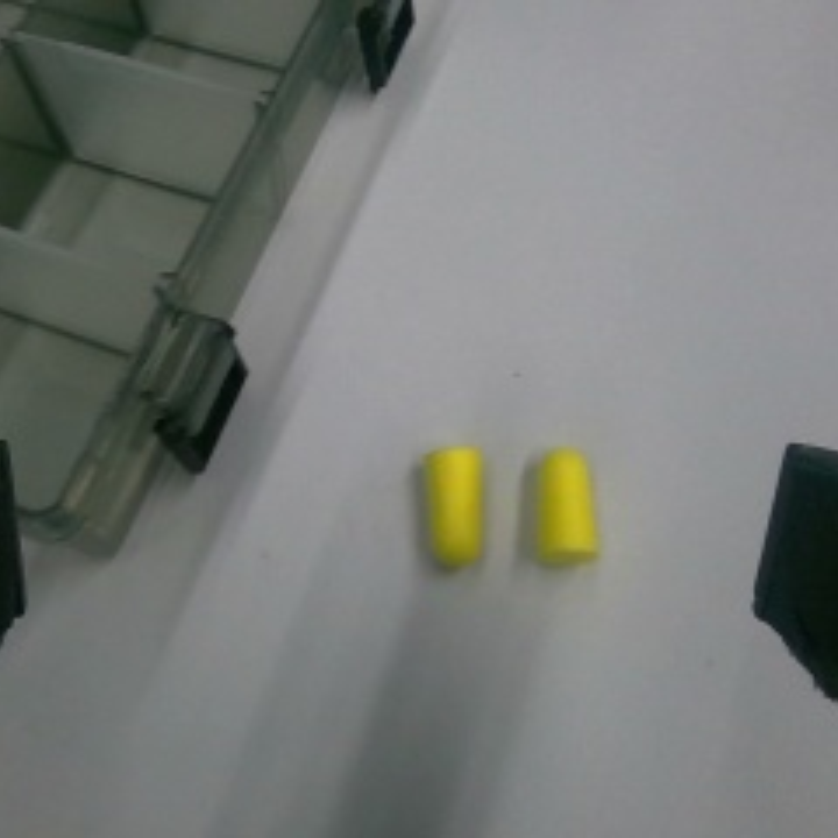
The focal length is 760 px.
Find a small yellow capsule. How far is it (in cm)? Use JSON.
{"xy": [452, 466], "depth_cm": 16.4}
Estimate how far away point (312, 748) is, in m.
0.16
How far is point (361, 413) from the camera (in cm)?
18.1
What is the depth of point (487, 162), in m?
0.21
